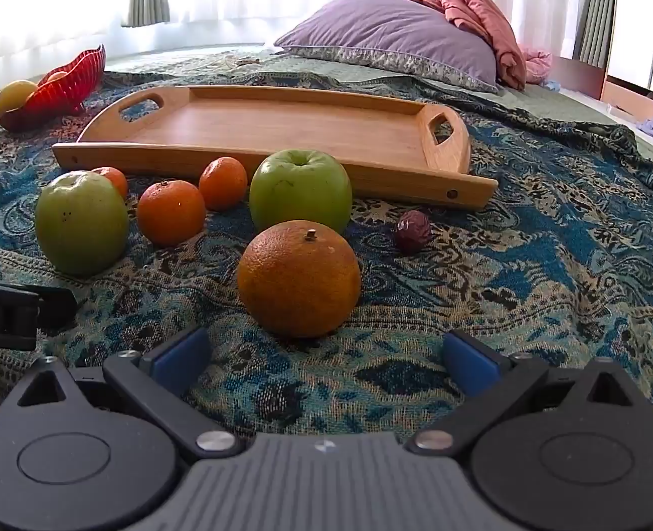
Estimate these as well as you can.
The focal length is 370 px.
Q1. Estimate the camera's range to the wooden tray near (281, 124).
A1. 14.3 in

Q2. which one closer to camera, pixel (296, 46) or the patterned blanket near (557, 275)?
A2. the patterned blanket near (557, 275)

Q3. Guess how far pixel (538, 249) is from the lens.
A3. 8.0 in

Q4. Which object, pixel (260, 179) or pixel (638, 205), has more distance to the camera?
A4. pixel (638, 205)

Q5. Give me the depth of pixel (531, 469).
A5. 1.8 in

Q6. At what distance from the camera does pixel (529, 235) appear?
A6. 8.9 in

